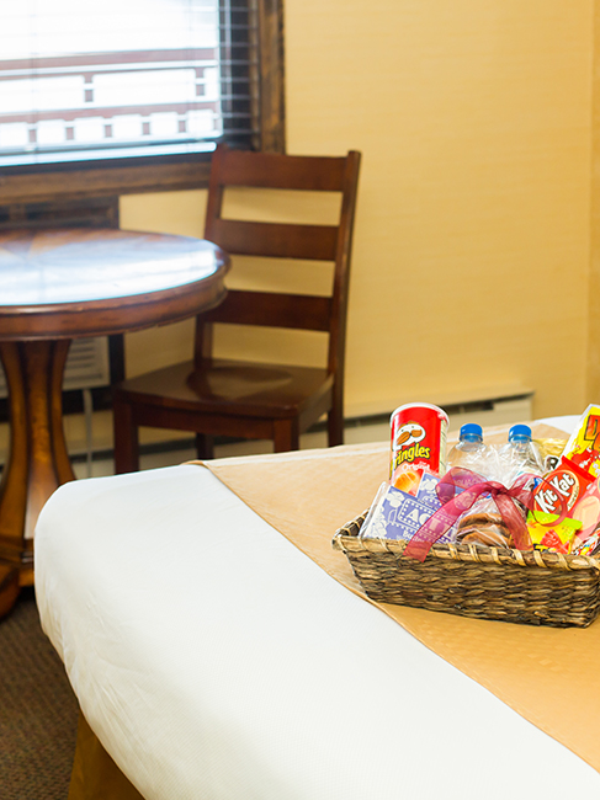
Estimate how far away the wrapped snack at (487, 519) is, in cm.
136.2
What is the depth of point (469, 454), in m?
1.567
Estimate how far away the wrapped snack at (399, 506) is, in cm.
140.7
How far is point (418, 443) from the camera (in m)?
1.502
